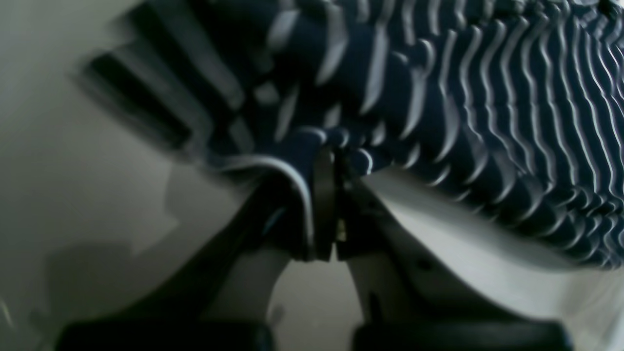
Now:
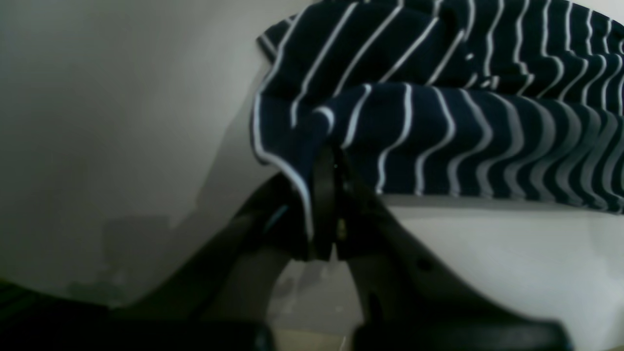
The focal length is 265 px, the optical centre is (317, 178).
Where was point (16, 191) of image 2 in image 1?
out of view
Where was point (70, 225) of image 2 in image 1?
out of view
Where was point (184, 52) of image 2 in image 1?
out of view
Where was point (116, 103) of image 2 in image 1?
out of view
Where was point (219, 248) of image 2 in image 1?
on the gripper
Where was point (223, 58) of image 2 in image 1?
[29, 76]
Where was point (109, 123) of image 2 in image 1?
out of view
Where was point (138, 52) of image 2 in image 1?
out of view
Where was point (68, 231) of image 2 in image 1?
out of view
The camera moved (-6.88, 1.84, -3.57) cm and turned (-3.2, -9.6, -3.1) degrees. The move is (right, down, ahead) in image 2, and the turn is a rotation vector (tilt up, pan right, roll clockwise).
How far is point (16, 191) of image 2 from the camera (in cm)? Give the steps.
In image 1: out of view, so can't triangulate
Depth ~ 22.1 cm
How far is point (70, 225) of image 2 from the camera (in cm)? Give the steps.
In image 1: out of view, so can't triangulate
Depth ~ 22.2 cm
